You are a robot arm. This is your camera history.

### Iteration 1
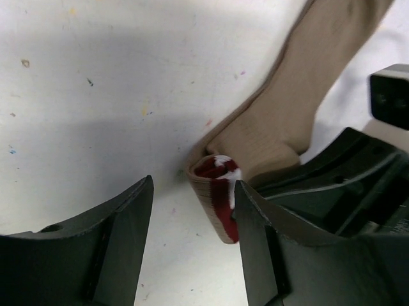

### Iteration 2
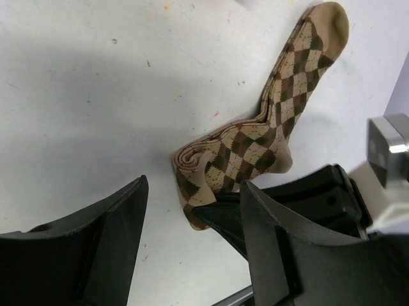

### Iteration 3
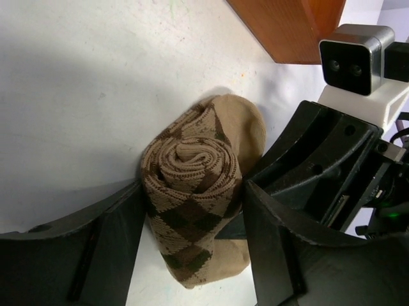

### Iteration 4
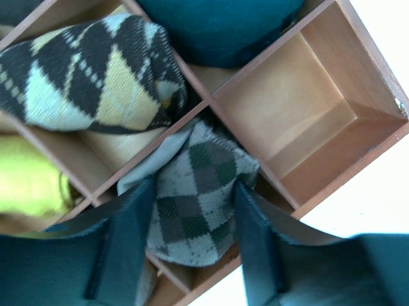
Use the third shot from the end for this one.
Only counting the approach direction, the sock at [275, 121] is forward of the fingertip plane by 0.113 m.
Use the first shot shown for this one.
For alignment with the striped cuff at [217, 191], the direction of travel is right.
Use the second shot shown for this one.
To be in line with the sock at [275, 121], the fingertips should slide 0.079 m to the right.
